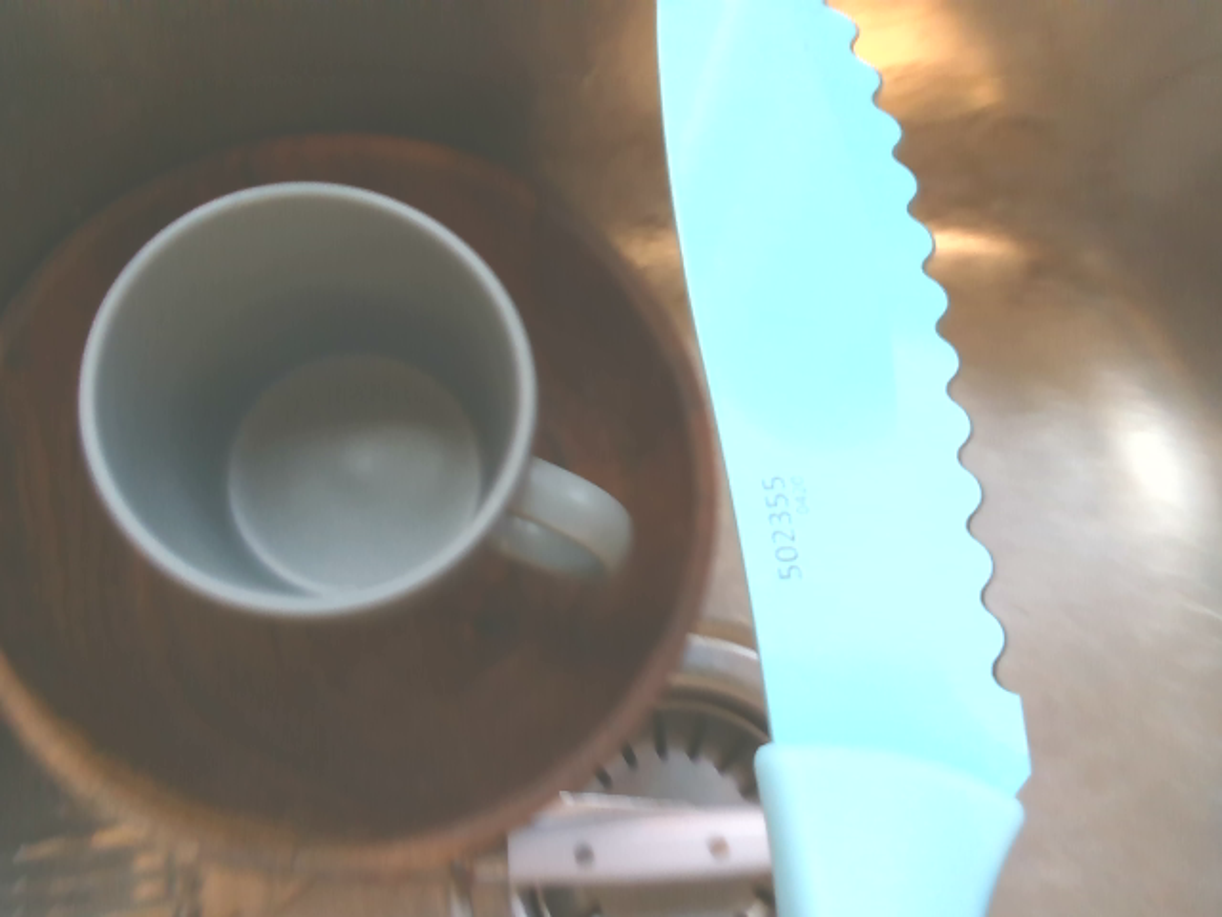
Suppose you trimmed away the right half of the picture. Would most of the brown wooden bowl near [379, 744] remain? Yes
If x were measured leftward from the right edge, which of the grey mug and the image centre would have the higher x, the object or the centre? The object
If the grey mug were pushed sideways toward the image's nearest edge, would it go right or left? Left
